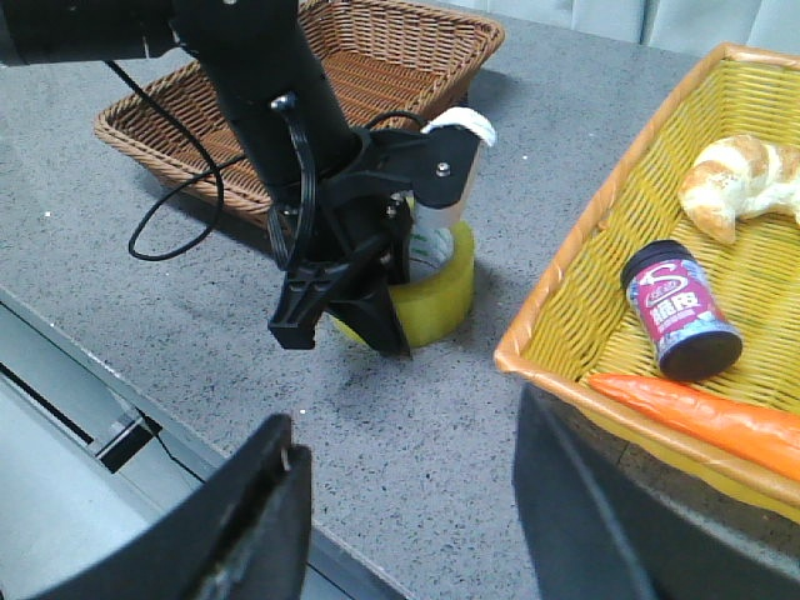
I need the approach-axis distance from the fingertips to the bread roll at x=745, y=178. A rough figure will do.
34 centimeters more.
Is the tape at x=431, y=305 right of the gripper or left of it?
Right, judging by the image.
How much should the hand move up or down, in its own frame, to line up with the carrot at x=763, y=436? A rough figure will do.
Shift 11 centimeters down.
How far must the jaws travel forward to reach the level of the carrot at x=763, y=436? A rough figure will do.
17 centimeters or so.
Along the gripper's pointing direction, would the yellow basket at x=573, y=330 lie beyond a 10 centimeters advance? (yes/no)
Yes
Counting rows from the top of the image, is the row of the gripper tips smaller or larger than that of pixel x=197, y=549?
The row number is smaller for the gripper tips.
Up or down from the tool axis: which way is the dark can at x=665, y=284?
It's down in the gripper's frame.
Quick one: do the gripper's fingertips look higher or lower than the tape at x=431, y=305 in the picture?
The gripper's fingertips are lower in the picture.
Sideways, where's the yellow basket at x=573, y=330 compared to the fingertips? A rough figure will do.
Probably 10 centimeters to the right.
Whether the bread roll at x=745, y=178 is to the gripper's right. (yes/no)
Yes
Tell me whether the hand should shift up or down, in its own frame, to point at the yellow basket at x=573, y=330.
Move the gripper down.
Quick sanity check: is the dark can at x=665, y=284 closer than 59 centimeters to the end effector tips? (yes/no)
Yes
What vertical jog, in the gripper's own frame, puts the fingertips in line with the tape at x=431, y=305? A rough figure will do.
You'd move 8 centimeters down.
